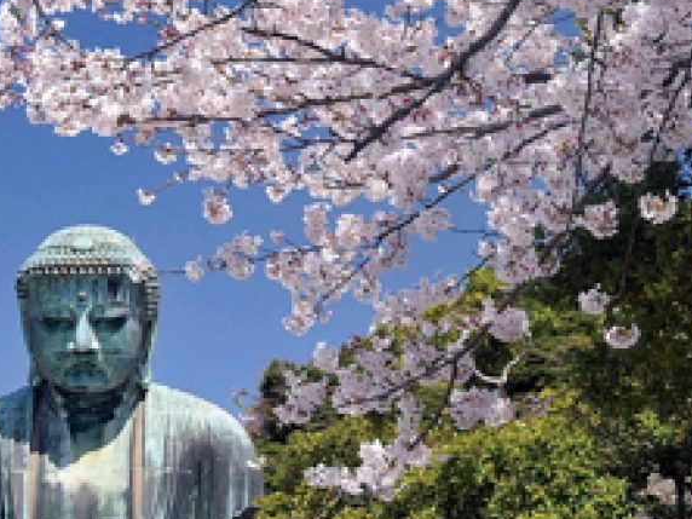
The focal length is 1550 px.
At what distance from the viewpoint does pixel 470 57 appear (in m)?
5.84

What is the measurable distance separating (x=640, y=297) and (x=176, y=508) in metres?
5.24

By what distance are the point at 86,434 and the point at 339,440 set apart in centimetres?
384

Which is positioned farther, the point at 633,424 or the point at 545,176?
the point at 633,424

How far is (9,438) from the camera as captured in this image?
42.3 feet

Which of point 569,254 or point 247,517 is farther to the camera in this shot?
point 247,517

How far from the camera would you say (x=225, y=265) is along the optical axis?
742cm

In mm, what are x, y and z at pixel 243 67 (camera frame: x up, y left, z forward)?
(936, 497, 7538)

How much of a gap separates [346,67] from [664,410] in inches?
126

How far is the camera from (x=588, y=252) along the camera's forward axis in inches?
362

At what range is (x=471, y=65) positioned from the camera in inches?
252

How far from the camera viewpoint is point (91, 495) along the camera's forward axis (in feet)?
41.6

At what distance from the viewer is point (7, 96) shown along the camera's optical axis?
7462 mm

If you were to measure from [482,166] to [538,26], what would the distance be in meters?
1.33

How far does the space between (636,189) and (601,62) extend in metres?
1.08

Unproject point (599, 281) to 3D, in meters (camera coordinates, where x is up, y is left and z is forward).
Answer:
(-0.12, -1.45, 9.08)

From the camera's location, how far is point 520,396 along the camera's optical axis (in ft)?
66.0

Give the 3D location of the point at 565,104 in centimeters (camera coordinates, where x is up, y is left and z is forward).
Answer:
(61, -86, 618)

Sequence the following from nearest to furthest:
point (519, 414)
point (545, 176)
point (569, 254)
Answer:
point (545, 176), point (569, 254), point (519, 414)

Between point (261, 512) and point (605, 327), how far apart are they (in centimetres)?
540

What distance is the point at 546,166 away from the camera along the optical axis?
753 cm

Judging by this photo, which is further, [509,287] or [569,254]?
[569,254]

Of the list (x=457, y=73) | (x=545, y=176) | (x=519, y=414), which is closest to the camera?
(x=457, y=73)
